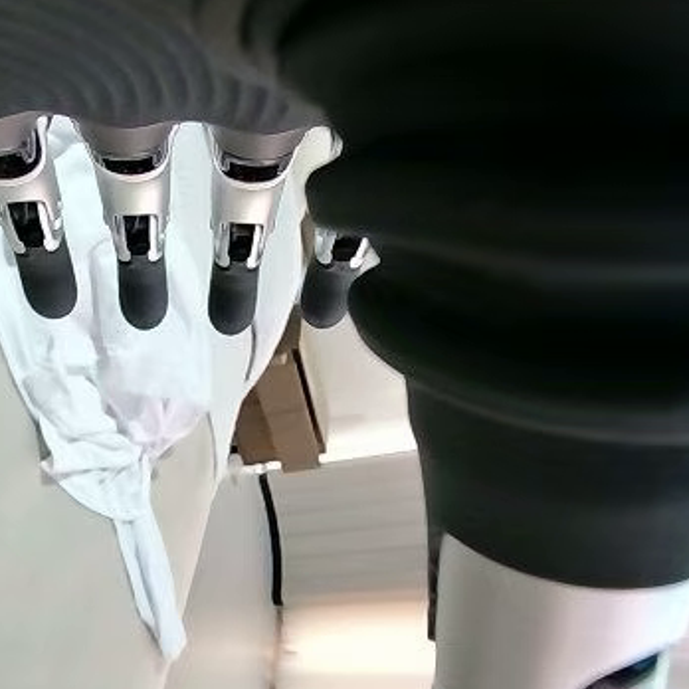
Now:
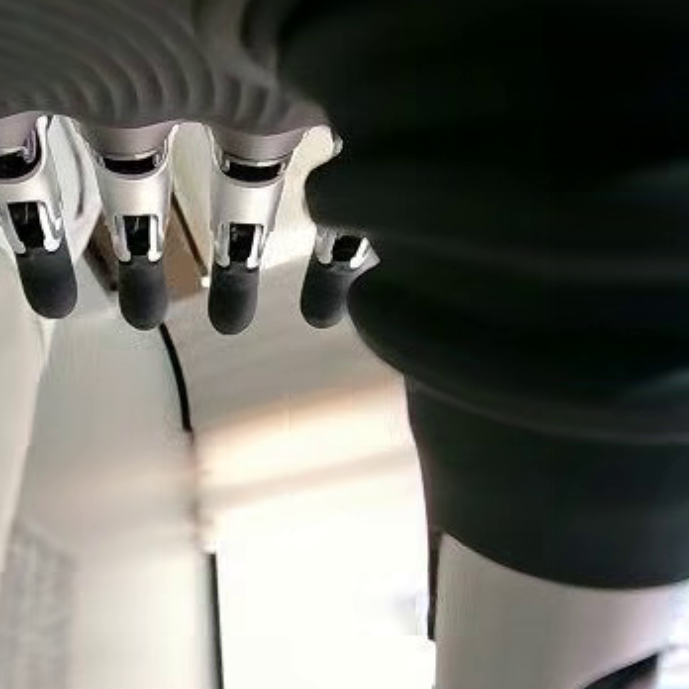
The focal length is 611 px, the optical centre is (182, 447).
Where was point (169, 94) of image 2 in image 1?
on the gripper
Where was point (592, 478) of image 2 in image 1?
on the gripper
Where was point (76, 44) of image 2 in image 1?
on the gripper
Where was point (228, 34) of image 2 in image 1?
on the gripper
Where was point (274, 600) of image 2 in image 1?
out of view
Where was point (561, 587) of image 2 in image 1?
on the gripper
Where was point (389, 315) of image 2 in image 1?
on the gripper
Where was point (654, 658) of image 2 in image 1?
on the gripper
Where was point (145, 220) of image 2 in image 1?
on the gripper
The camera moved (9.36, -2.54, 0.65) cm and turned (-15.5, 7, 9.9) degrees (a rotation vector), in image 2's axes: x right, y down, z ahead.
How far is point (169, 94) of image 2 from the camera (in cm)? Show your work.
Match in image 1: it moves with the camera, so can't triangulate
Depth ≈ 7.9 cm
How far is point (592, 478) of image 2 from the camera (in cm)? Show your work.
Match in image 1: it moves with the camera, so can't triangulate
Depth ≈ 5.4 cm
